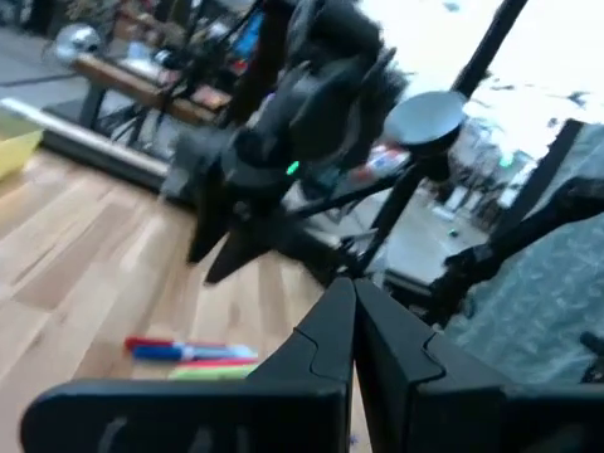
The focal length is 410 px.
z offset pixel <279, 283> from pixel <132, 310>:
0.22 metres
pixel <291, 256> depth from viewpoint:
0.33 metres
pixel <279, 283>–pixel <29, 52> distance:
5.00 metres
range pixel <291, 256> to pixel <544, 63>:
5.28 metres
